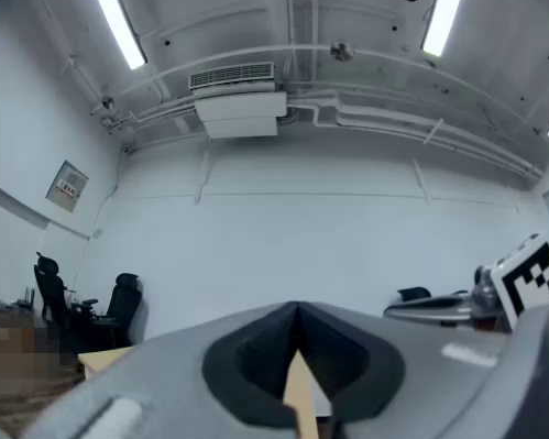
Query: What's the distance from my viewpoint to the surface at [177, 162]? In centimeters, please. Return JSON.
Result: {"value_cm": 203.2}
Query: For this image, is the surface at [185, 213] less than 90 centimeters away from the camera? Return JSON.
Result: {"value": false}
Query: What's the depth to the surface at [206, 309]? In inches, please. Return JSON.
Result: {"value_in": 50.5}
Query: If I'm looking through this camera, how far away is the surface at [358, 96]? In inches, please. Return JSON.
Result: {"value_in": 58.5}
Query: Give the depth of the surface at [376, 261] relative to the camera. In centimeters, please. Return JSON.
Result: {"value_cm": 126.7}
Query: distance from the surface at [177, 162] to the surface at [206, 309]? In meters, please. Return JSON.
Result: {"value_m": 1.855}
